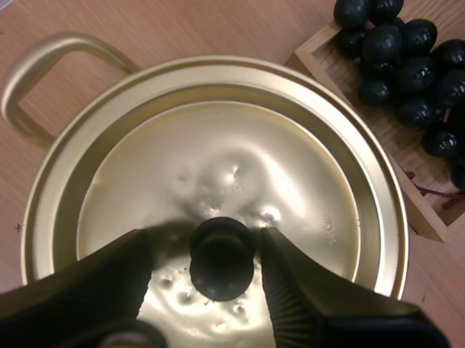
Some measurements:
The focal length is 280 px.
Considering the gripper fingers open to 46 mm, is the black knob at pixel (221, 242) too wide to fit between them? no
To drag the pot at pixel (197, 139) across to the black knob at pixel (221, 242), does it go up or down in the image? down
